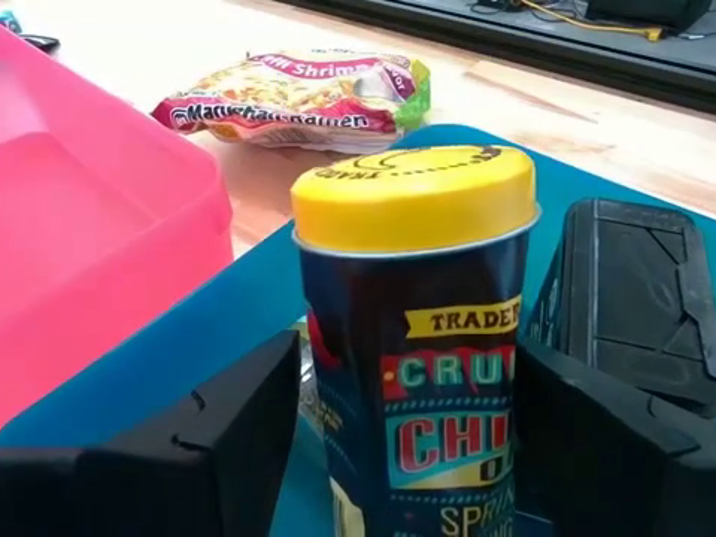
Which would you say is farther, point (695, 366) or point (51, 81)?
point (51, 81)

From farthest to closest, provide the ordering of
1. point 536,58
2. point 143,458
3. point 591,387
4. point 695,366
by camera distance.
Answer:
point 536,58
point 695,366
point 591,387
point 143,458

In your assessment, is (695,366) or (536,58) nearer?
(695,366)

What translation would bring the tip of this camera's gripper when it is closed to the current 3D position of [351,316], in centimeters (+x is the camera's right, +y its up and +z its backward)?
(-1.2, 1.2, 3.1)

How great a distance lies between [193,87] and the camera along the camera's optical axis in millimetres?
265

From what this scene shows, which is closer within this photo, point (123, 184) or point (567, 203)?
point (567, 203)

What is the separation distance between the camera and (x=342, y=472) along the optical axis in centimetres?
9.1

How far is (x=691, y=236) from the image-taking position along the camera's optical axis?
0.119 m

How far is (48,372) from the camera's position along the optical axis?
15.2 cm

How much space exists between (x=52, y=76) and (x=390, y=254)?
0.275 m

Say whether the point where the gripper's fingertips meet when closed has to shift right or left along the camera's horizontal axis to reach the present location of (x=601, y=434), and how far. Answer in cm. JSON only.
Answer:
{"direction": "right", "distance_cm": 2.4}

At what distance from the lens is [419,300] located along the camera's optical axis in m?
0.075

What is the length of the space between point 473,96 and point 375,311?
297 mm

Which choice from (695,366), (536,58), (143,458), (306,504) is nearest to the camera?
(143,458)

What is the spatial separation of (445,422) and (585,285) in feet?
0.168

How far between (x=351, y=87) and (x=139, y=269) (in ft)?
0.483

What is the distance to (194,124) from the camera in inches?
10.17

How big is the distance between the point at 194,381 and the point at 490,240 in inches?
4.43

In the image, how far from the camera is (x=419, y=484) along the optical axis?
3.31 inches

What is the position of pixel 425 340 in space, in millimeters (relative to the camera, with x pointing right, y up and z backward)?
(11, -12, -78)

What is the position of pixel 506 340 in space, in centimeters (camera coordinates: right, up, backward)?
(2.5, -1.2, -8.1)

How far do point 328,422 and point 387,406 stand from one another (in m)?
0.015

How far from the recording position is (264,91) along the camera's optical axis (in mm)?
259

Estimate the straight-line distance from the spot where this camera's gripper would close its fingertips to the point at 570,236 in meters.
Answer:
0.053

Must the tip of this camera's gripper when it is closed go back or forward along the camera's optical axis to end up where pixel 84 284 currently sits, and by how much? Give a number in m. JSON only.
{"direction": "forward", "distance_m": 0.037}

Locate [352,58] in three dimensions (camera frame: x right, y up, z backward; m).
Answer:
(-0.003, 0.121, -0.280)

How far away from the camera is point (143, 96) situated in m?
0.363
